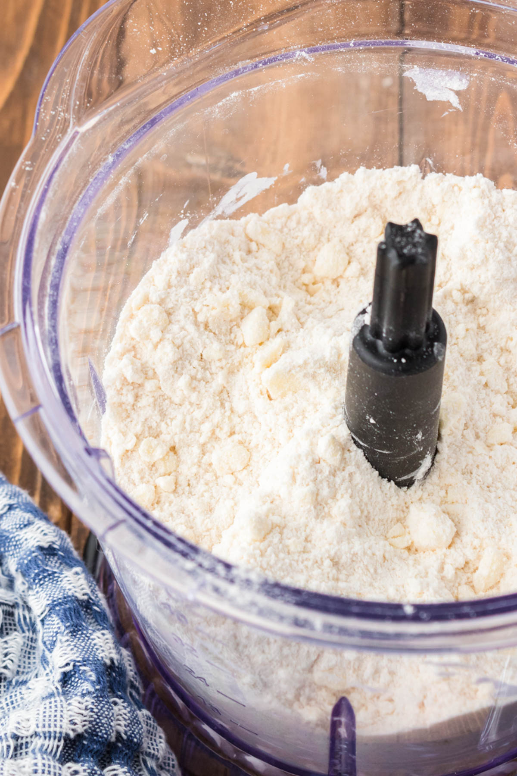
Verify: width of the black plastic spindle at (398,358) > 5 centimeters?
no
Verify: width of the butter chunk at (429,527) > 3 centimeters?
no
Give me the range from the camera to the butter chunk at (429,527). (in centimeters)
Roughly 33.2 centimeters.
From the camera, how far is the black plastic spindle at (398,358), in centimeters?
Somewhere near 31.6 centimeters.
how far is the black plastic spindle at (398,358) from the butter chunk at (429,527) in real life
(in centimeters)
Close to 4.9 centimeters.
